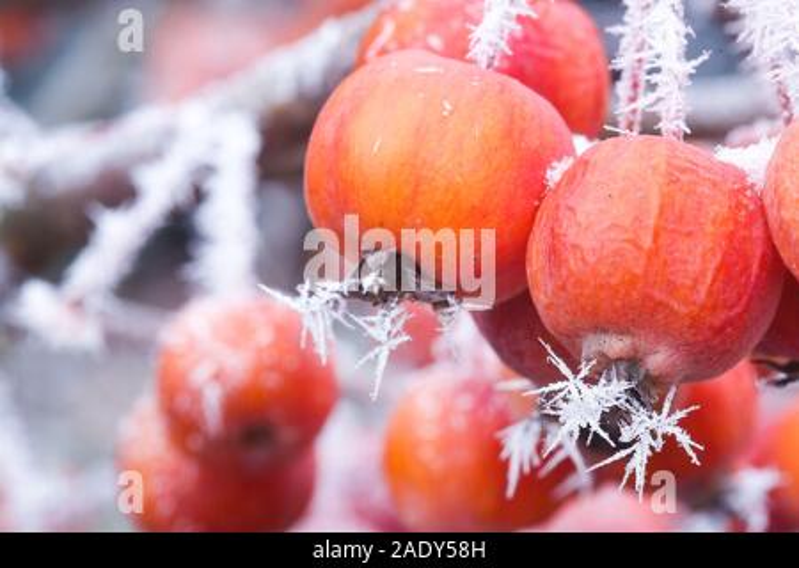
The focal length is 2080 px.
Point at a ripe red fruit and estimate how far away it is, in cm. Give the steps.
Position in the image: (434, 155)
Edges: (313, 134), (544, 180)
Apparent span = sqrt((544 - 313)**2 + (180 - 134)**2) = 236 px
Actual span ~ 2.3 cm
Depth = focal length * actual span / apparent span = 2080 * 2.3 / 236 = 20.3 cm
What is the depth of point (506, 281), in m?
0.21
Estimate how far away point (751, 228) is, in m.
0.20
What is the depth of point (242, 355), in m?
0.27
